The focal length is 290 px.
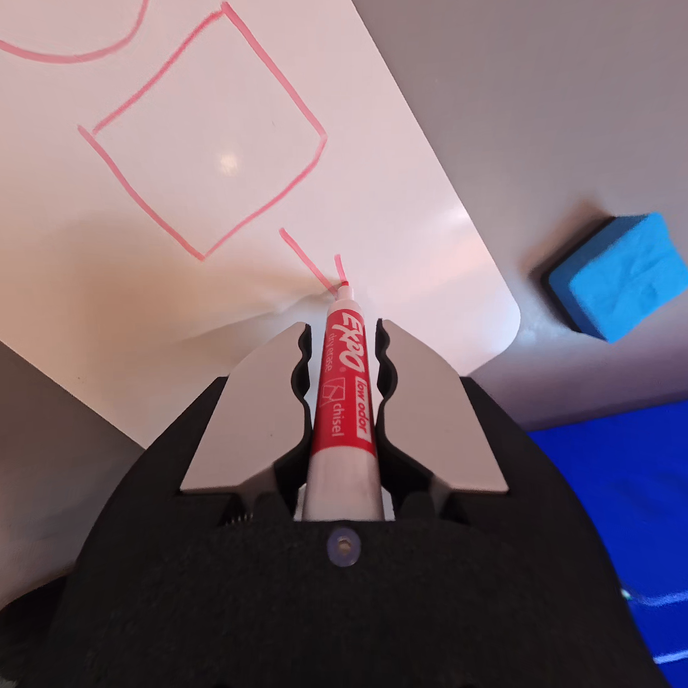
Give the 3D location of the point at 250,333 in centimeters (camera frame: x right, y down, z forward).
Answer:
(-5.2, -0.6, 16.1)

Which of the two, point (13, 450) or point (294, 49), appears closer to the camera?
point (294, 49)

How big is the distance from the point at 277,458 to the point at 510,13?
196 mm

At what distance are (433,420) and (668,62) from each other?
0.667 feet

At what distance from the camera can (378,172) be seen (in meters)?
0.139

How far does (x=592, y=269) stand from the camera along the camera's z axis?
14.3cm

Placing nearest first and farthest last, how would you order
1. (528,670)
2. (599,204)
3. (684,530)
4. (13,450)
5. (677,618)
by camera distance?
1. (528,670)
2. (684,530)
3. (599,204)
4. (13,450)
5. (677,618)

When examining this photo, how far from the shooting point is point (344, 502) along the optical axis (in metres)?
0.061

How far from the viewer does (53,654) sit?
4.1 cm

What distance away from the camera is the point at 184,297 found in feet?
0.496

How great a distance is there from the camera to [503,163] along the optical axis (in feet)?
0.467

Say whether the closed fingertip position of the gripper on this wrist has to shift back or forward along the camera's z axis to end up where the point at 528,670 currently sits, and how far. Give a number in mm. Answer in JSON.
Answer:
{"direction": "back", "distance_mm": 107}

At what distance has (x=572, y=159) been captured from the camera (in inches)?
5.66

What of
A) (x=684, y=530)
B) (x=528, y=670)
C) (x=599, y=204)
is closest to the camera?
(x=528, y=670)

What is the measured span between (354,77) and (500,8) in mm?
67

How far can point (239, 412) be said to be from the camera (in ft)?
0.265

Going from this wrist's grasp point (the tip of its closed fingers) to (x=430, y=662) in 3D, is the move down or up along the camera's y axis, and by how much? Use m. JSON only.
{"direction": "down", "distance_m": 0.050}

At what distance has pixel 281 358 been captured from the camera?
102 mm

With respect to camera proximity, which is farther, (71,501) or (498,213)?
(71,501)

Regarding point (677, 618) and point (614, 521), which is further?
point (677, 618)

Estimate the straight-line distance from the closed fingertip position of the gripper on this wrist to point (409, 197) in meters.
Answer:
0.073

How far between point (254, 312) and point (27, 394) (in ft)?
0.453

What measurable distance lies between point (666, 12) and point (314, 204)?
0.175 m

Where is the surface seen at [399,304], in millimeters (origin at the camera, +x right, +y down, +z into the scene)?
(31, -22, 162)

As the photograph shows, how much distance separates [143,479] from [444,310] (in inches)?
5.97

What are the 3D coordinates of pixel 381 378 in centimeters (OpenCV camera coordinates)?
(1.4, 1.3, 10.5)

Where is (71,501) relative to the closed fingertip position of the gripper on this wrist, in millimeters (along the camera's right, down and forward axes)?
(-179, 112, 46)
